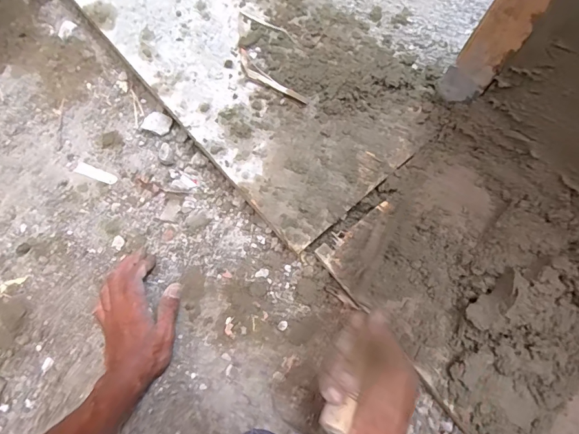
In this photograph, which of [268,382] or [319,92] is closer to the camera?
[268,382]

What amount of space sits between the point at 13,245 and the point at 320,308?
17.98 inches

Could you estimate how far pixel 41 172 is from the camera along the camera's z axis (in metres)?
0.629

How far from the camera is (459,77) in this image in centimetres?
53.5

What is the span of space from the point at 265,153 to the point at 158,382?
1.125 ft

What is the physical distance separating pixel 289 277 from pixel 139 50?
41.1 centimetres

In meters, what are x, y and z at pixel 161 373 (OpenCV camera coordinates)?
(-0.171, 0.210, 0.548)

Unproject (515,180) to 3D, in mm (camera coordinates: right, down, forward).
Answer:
(305, -49, 554)

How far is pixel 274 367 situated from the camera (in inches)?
21.28

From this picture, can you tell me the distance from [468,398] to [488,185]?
0.279 m

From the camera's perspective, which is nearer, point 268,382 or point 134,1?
point 268,382

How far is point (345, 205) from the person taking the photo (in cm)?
56.0

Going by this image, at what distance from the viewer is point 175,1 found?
646 millimetres

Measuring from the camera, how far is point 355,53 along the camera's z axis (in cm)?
62.4

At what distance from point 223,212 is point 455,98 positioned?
0.369 metres

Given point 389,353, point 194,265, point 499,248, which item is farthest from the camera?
point 194,265

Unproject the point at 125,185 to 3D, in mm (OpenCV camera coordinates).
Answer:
(-250, -48, 624)

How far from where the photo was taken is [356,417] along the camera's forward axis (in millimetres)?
388

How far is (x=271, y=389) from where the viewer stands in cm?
53.4

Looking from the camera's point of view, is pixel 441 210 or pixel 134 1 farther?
pixel 134 1

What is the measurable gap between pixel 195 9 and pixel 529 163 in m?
0.537

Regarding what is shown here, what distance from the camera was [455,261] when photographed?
53.9cm

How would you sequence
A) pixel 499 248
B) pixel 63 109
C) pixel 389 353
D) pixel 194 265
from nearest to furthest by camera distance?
pixel 389 353 → pixel 499 248 → pixel 194 265 → pixel 63 109
